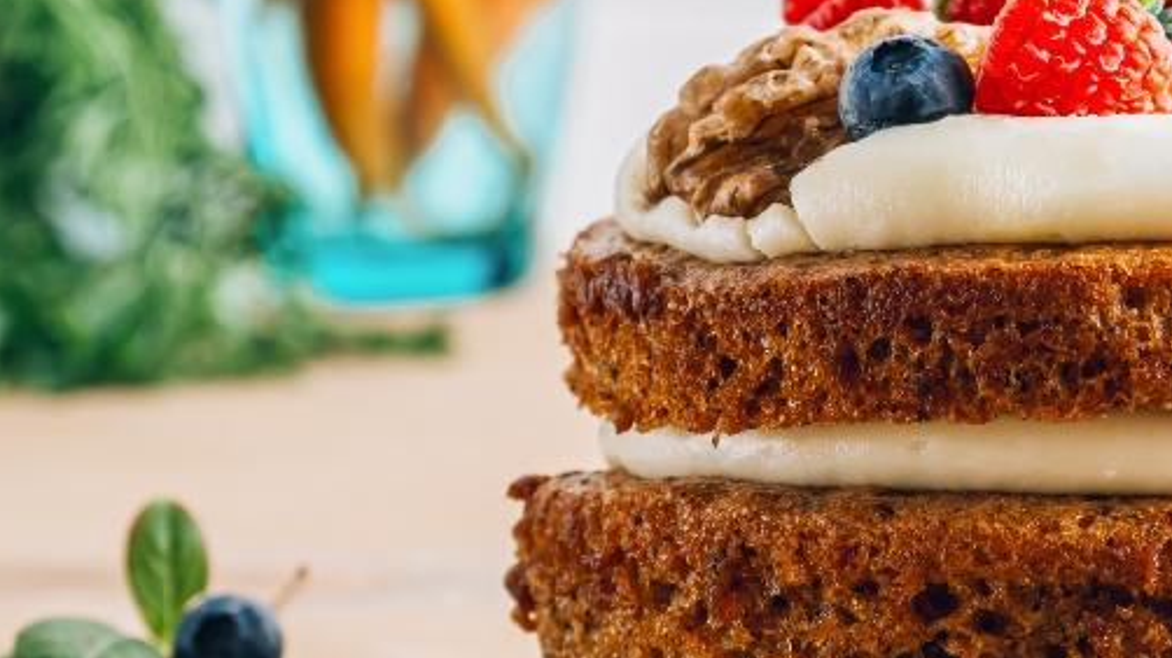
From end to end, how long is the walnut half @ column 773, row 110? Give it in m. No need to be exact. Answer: Best guess, 0.04 m.
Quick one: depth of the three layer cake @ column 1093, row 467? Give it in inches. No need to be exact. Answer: Roughly 17 in.
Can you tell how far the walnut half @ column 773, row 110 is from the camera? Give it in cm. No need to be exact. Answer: 45 cm, roughly.
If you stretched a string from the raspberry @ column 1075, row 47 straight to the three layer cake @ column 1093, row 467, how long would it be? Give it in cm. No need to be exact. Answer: I get 4 cm.
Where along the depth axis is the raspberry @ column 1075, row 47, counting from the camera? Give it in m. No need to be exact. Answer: That's 0.44 m.
